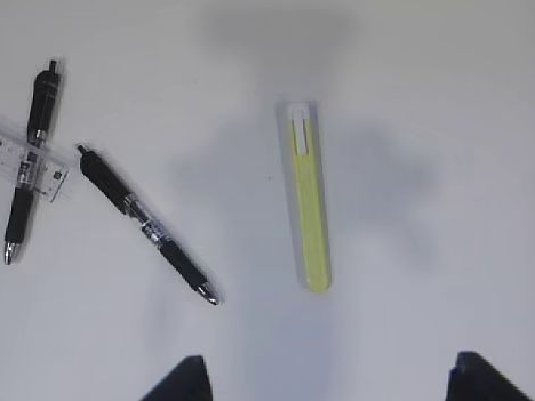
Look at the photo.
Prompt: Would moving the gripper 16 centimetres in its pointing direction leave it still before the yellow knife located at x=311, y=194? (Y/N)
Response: Y

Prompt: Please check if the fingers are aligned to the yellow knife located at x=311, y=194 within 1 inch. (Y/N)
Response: N

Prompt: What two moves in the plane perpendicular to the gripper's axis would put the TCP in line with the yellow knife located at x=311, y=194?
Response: left by 0.4 centimetres, down by 4.7 centimetres

